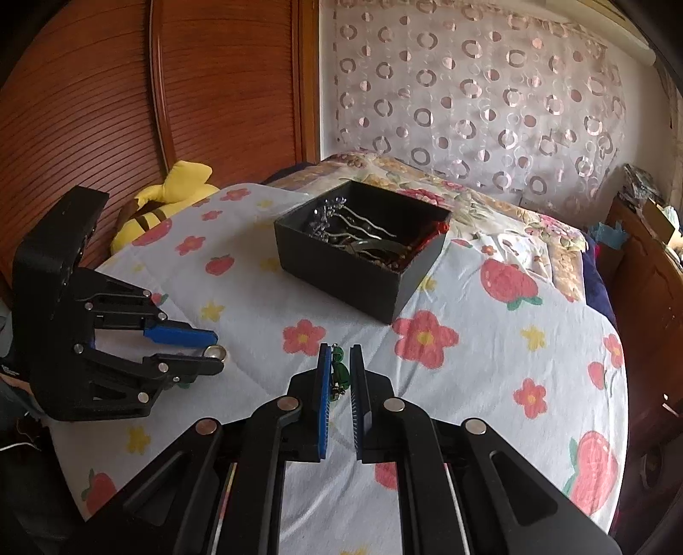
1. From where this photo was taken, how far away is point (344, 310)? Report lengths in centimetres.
22.5 centimetres
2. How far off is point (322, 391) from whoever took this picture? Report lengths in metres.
0.086 metres
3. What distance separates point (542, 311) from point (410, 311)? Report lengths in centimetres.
15.2 centimetres
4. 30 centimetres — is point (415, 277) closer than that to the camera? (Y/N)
Y
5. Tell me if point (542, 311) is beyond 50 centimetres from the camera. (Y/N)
N
